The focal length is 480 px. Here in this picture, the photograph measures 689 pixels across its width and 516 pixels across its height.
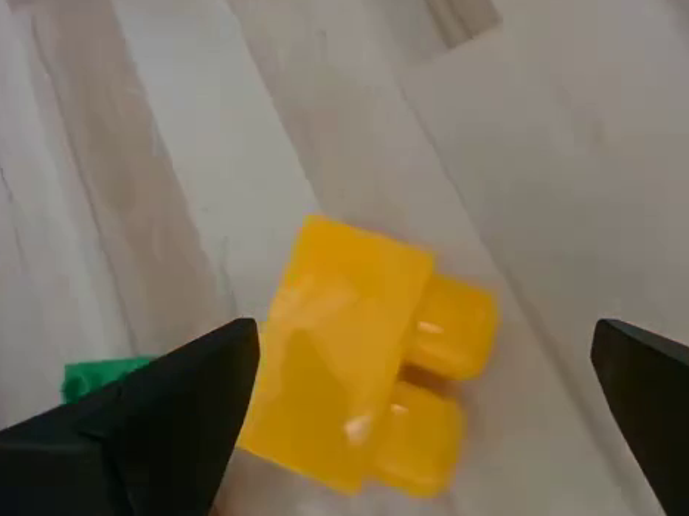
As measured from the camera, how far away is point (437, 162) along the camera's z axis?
6.41 inches

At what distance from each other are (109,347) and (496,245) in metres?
0.137

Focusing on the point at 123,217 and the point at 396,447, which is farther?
the point at 123,217

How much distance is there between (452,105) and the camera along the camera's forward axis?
16.7 cm

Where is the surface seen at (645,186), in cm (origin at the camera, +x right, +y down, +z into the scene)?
(9.7, -2.3, 14.6)

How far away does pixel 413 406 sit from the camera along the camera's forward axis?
0.123m

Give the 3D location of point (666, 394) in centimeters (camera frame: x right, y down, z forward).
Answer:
(5.6, 2.4, 7.8)

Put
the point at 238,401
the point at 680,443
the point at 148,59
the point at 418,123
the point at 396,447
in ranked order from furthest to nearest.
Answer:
the point at 148,59 > the point at 418,123 > the point at 396,447 > the point at 238,401 > the point at 680,443

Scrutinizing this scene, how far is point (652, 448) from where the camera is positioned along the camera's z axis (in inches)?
3.22

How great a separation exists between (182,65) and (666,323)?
196 mm

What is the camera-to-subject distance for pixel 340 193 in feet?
0.551

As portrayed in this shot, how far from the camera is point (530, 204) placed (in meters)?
0.153

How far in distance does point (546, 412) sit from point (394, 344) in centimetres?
5.5

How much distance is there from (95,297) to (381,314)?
113 millimetres

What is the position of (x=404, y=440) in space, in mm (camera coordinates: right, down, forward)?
(15, 46, 120)

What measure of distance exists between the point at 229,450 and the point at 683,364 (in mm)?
83

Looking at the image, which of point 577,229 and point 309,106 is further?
point 309,106

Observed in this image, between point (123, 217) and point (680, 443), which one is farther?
point (123, 217)

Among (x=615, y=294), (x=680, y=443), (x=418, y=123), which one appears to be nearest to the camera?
(x=680, y=443)

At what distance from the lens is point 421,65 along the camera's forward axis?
173 mm

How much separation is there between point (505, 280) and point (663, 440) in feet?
0.244

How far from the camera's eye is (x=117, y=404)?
0.069m

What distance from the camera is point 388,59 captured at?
6.94 inches
